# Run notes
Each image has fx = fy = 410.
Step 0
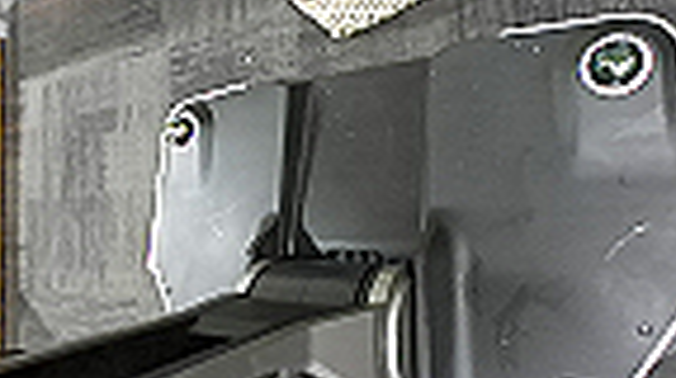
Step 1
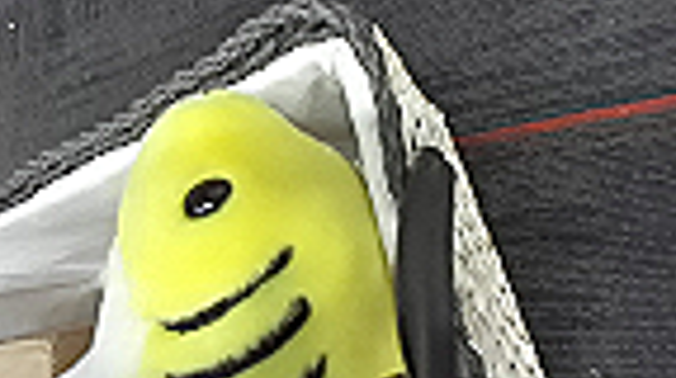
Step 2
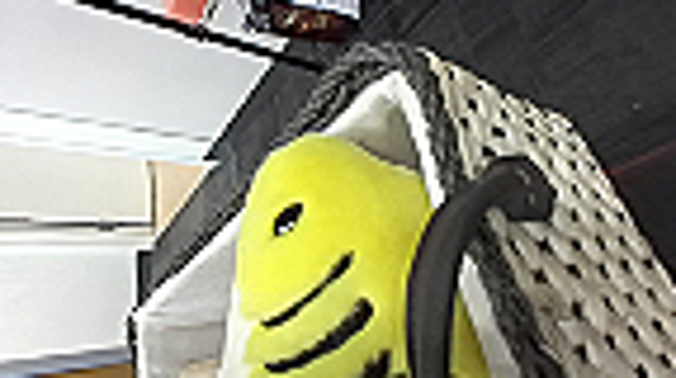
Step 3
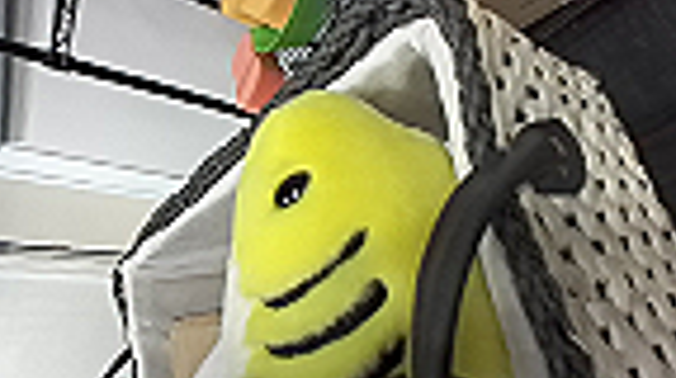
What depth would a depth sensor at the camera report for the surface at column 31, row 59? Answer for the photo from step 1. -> Measured from the camera, the surface at column 31, row 59 is 0.528 m away.
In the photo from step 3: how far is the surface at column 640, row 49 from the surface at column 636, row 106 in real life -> The distance separating the surface at column 636, row 106 and the surface at column 640, row 49 is roughly 0.119 m.
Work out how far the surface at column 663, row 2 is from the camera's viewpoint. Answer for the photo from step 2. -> From where the picture was taken, the surface at column 663, row 2 is about 0.713 m away.
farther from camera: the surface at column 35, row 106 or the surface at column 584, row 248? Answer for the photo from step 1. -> Comparing how far the surface at column 35, row 106 and the surface at column 584, row 248 are from the camera, the farther is the surface at column 35, row 106.
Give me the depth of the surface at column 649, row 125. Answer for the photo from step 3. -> From the look of it, the surface at column 649, row 125 is 0.796 m from the camera.
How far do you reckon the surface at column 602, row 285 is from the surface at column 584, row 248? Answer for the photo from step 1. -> The distance from the surface at column 602, row 285 to the surface at column 584, row 248 is 0.025 m.
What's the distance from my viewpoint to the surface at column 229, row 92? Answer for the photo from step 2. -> The camera's distance to the surface at column 229, row 92 comes out to 1.863 m.
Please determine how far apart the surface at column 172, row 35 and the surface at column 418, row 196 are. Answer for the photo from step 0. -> The estimated distance from the surface at column 418, row 196 to the surface at column 172, row 35 is 0.817 m.
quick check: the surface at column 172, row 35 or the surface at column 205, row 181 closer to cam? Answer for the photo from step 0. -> When the surface at column 172, row 35 and the surface at column 205, row 181 are compared by distance to the camera, the closer is the surface at column 205, row 181.
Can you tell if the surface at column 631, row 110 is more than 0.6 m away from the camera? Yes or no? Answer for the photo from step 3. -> Yes
